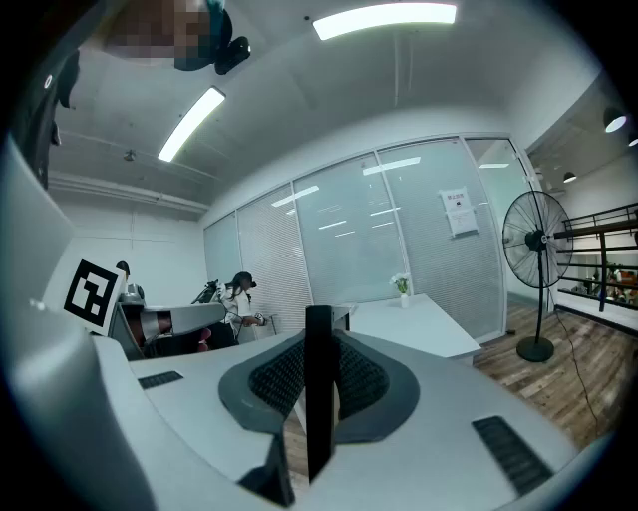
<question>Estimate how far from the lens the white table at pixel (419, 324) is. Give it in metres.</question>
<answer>0.75 m.</answer>
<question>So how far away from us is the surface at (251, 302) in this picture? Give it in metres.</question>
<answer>2.08 m.</answer>
